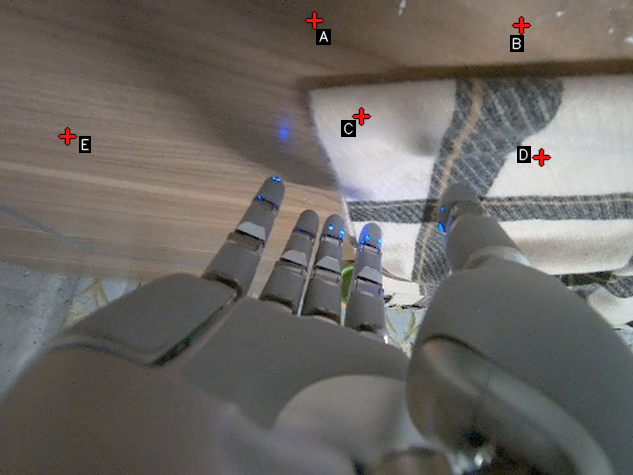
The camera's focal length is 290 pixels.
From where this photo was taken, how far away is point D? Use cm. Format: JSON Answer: {"result_cm": 15.1}
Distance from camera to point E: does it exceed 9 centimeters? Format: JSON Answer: {"result": true}
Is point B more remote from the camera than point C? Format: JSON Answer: {"result": false}
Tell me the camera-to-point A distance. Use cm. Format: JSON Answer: {"result_cm": 11.1}
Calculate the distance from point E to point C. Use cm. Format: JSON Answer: {"result_cm": 18.6}
